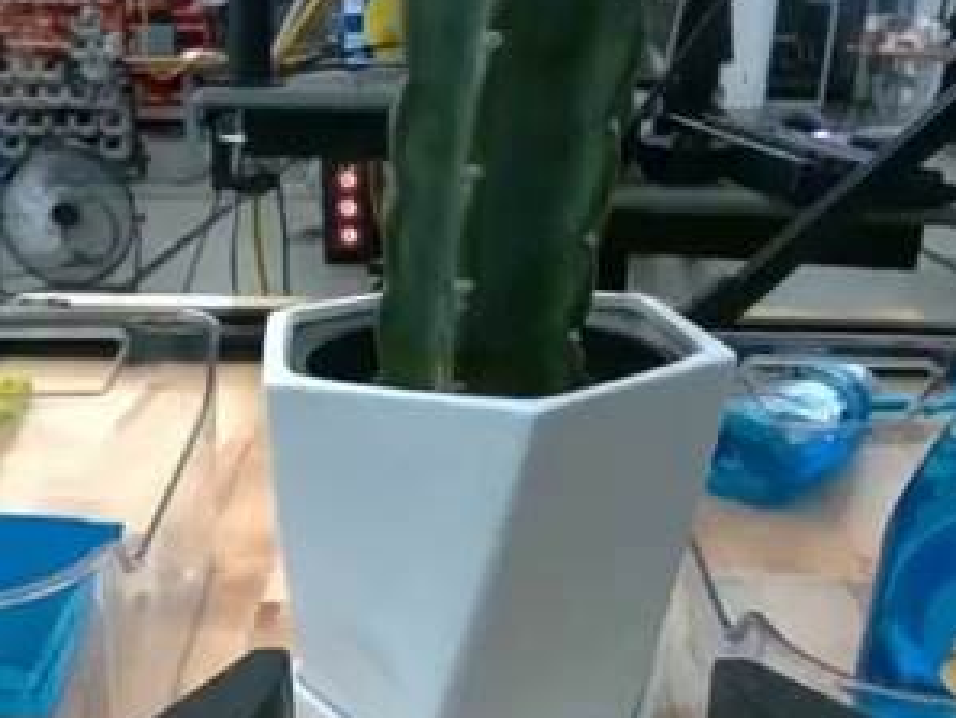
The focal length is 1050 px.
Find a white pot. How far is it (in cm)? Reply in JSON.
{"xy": [487, 542], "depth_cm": 27.6}
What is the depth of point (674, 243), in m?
1.030
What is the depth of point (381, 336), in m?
0.299
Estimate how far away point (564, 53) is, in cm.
24.8
